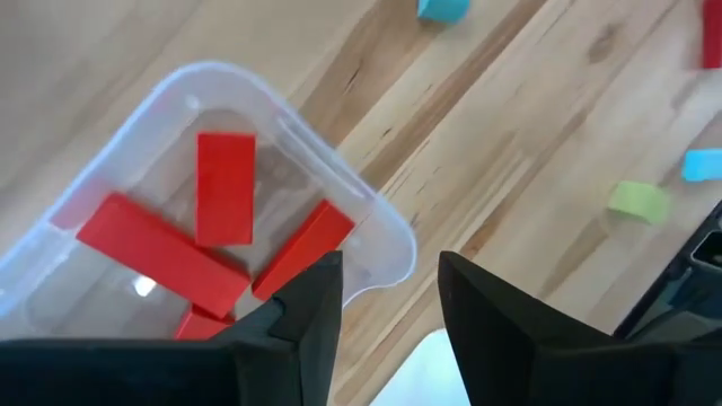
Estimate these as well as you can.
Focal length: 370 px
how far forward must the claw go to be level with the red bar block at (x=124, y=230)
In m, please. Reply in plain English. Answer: Projected onto the approach axis, the distance from the fingertips to the red bar block at (x=124, y=230) comes to 0.079m.
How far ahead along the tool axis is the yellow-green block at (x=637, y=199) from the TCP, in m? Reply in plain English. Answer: The axial distance from the jaws to the yellow-green block at (x=637, y=199) is 0.205m.
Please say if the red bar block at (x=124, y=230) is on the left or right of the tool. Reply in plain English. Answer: The lateral correction needed for the red bar block at (x=124, y=230) is to the left.
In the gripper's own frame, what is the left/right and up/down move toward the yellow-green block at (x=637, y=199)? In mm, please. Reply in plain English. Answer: To center the yellow-green block at (x=637, y=199) on the tool axis, the gripper moves 230mm right and 47mm down.
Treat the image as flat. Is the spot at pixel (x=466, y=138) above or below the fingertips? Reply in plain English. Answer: The spot at pixel (x=466, y=138) appears above the fingertips in the image.
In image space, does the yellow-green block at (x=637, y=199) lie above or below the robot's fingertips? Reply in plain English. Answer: The yellow-green block at (x=637, y=199) appears above the robot's fingertips in the picture.
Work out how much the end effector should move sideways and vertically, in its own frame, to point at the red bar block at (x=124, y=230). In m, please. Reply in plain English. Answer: In the gripper frame, pointing the fingers straight at the red bar block at (x=124, y=230) calls for a shift of 0.137m left and 0.022m down.
